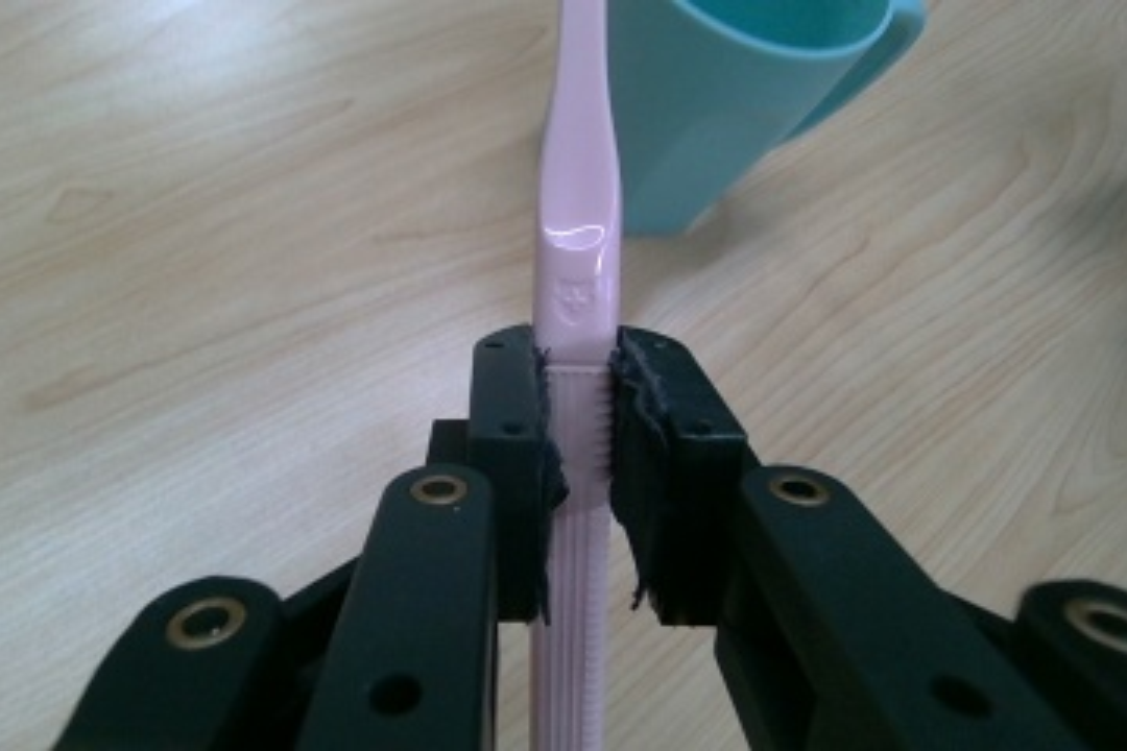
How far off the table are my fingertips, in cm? about 10.8 centimeters
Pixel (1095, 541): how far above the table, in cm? about 0.0 centimeters
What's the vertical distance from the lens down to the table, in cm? about 20.6 centimeters
